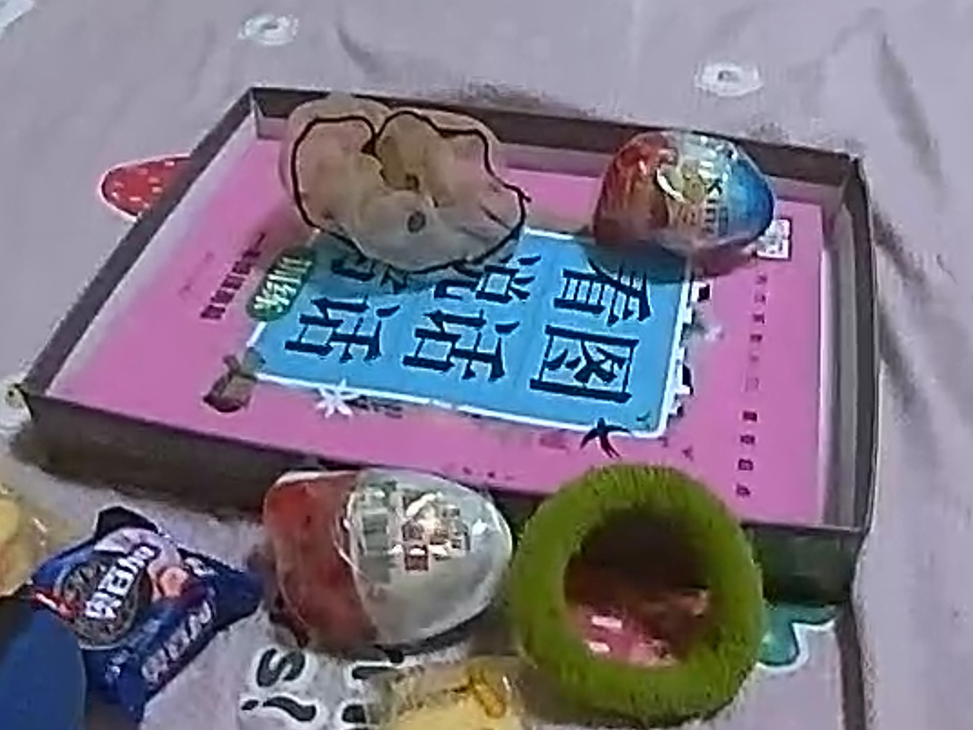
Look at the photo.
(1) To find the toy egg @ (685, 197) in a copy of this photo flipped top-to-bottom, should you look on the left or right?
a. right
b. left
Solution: a. right
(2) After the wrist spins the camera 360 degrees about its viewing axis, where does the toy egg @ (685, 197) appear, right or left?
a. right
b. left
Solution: a. right
